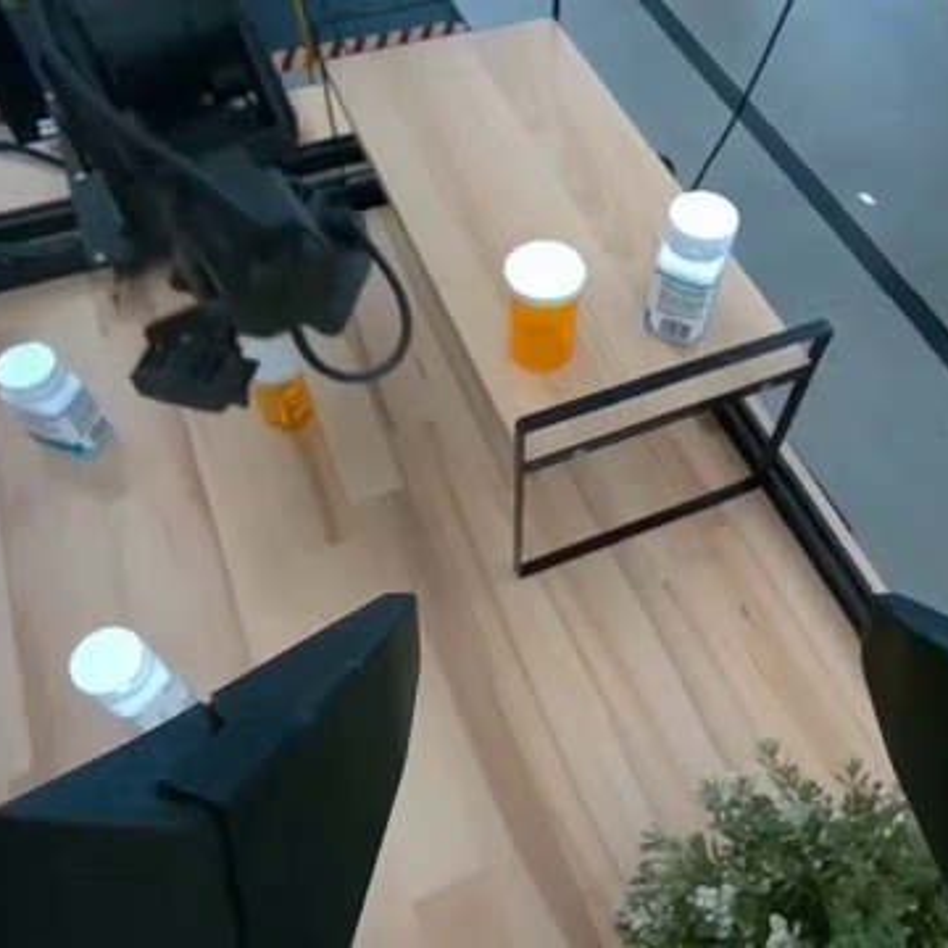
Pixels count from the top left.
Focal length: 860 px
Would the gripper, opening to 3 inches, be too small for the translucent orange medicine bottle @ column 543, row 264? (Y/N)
N
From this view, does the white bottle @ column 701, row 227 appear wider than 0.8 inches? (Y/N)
Y
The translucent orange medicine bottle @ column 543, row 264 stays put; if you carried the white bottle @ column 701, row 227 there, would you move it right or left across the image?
left
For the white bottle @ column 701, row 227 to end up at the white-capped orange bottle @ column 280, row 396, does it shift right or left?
left
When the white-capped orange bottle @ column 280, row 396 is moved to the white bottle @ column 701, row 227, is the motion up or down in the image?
up
